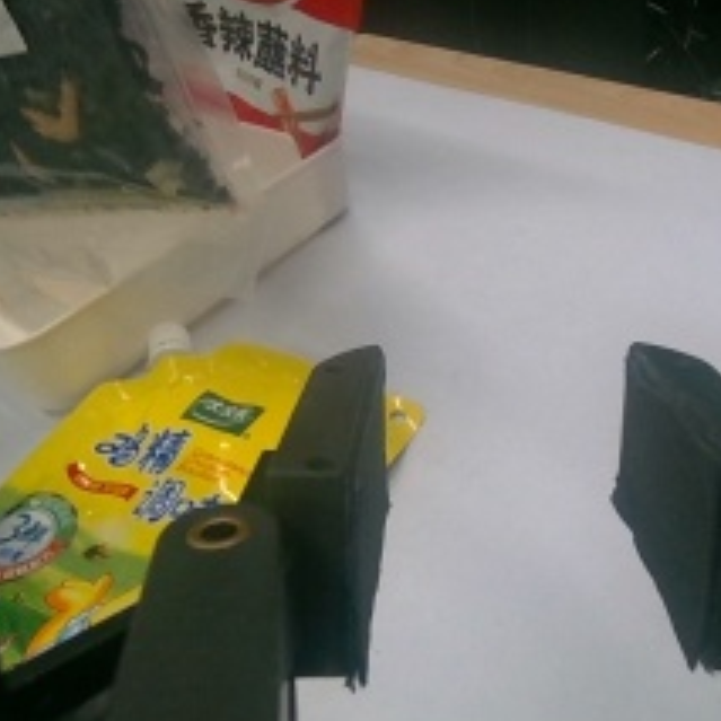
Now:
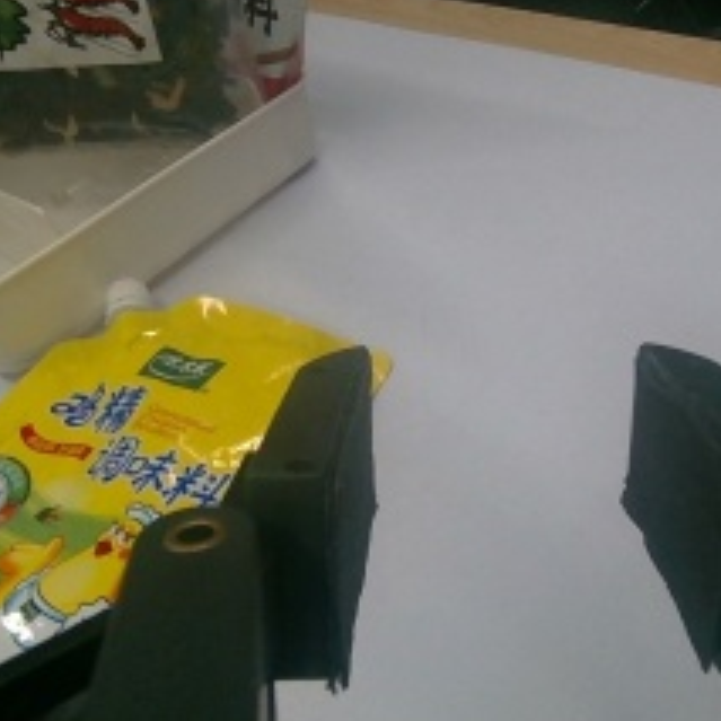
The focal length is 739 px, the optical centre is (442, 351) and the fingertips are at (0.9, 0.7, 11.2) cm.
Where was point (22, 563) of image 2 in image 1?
[72, 600]
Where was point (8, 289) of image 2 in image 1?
[58, 330]
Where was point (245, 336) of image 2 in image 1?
[282, 383]
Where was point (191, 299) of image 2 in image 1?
[230, 344]
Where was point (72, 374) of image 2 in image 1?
[116, 413]
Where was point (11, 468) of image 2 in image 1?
[59, 506]
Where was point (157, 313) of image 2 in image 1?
[197, 357]
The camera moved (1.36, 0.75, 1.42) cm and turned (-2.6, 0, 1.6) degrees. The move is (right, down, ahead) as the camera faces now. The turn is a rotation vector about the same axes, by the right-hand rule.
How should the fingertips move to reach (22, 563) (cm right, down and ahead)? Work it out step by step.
In image 1: (72, 600)
Lens distortion: small
With the camera's turn undone = (72, 600) rotated by (2.6, 0, -1.6) degrees = (84, 573)
Disparity in x = 84 - 22 = 62 px
Pixels from centre = 84 - 442 = -358 px
Depth = (focal length * move right - pixels from centre * move ahead) / disparity = (739 * 1.36 - (-358) * 1.42) / 62 = (1005.04 - (-508.36)) / 62 = 1513.4 / 62 = 24.4 cm
Right of the camera ~ -14.0 cm
Down from the camera ~ 7.1 cm
Offset = (right, down, depth) - fingertips = (-14.0, 7.1, 24.4) - (0.9, 0.7, 11.2) = (-14.9, 6.4, 13.2) cm
Would the fingertips close on that exact spot? no
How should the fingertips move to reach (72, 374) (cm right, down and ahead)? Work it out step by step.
In image 1: (116, 413)
Lens distortion: small
With the camera's turn undone = (116, 413) rotated by (2.6, 0, -1.6) degrees = (118, 388)
Disparity in x = 118 - 72 = 46 px
Pixels from centre = 118 - 442 = -324 px
Depth = (focal length * move right - pixels from centre * move ahead) / disparity = (739 * 1.36 - (-324) * 1.42) / 46 = (1005.04 - (-460.08)) / 46 = 1465.12 / 46 = 31.9 cm
Right of the camera = (x - centre x) * depth / focal length = (72 - 442) * 31.9 / 739 = -16.0 cm
Down from the camera = (y - centre y) * depth / focal length = (374 - 351) * 31.9 / 739 = 1.0 cm
Offset = (right, down, depth) - fingertips = (-16.0, 1.0, 31.9) - (0.9, 0.7, 11.2) = (-16.9, 0.3, 20.7) cm
Would the fingertips close on that exact spot? no
